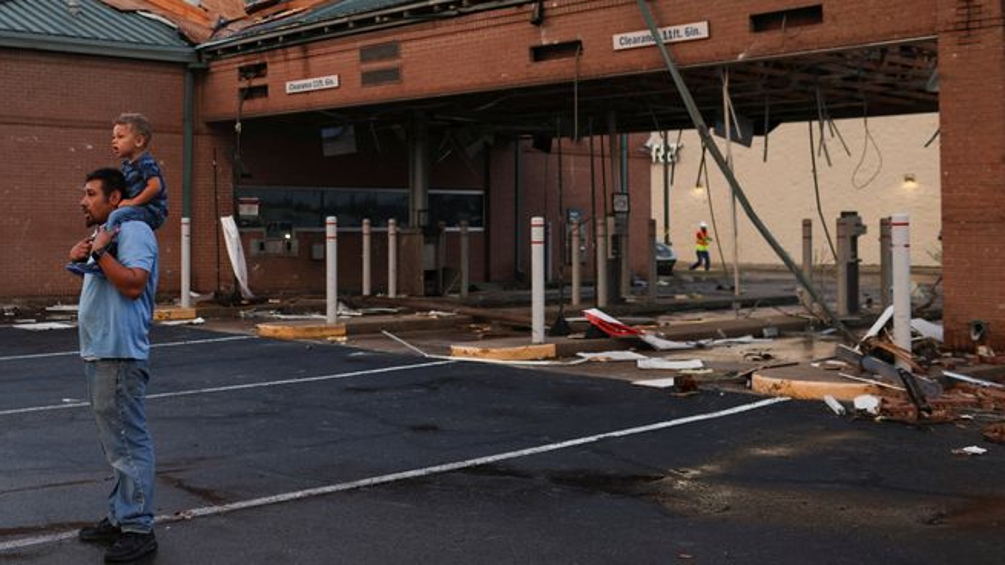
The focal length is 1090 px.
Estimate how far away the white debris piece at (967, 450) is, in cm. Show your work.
Opposite edges: (952, 450), (987, 450)
Actual size ≈ 23.7 cm
Size in pixels = 987 - 952 = 35 px
Depth = focal length × actual size / size in pixels = 1090 × 23.7 / 35 = 738.1 cm
